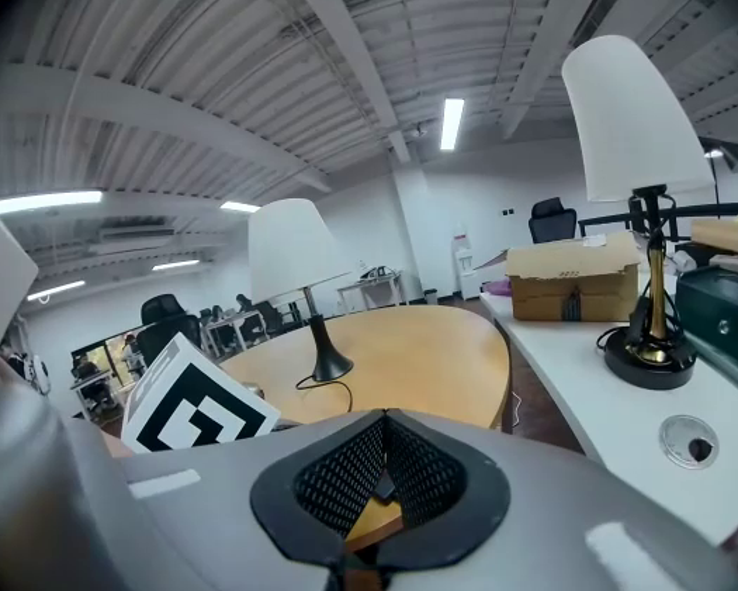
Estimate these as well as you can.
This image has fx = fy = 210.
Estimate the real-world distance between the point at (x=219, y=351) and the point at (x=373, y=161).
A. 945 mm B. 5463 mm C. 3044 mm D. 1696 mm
B
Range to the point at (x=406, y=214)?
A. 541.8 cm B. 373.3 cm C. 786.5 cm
B
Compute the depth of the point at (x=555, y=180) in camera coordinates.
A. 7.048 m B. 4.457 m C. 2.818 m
C
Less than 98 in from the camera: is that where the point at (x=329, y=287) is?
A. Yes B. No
B
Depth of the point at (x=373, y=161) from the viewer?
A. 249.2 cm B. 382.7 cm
B
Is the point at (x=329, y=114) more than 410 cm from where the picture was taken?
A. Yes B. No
B
